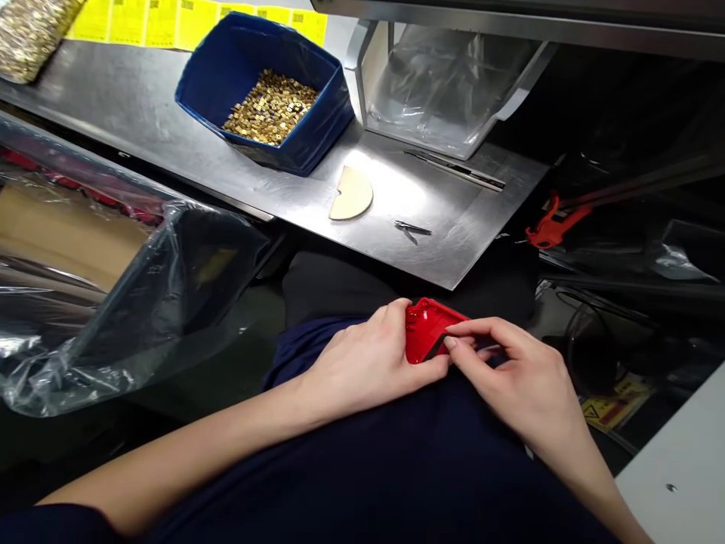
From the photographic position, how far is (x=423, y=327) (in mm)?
292

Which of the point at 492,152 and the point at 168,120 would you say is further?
the point at 168,120

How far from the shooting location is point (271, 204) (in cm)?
38.2

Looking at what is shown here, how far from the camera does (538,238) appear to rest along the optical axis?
0.40 m

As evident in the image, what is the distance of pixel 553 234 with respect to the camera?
39.9cm

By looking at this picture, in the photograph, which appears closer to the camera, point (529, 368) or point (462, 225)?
point (529, 368)

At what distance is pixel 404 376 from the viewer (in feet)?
0.68

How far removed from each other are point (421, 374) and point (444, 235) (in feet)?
0.84

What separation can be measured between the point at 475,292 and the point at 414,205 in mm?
231

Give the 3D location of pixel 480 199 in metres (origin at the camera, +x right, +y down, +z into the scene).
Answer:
(0.180, -0.146, 0.345)

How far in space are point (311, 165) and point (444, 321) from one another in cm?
33.6

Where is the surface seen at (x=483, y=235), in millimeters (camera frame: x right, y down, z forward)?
(187, -73, 349)

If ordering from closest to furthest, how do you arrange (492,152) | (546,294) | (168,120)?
(492,152) → (168,120) → (546,294)

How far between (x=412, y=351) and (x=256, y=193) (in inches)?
14.69

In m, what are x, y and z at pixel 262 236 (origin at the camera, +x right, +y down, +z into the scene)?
(-0.172, -0.081, 0.441)

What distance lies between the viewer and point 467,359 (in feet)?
0.67

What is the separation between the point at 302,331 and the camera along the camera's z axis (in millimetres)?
350

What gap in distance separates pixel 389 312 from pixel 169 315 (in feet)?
0.92

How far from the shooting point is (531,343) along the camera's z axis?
17.7 cm

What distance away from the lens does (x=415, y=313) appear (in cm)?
30.0

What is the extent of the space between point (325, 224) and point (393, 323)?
230 millimetres

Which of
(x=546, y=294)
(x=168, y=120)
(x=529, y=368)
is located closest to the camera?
(x=529, y=368)

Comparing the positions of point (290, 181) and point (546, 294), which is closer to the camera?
point (290, 181)
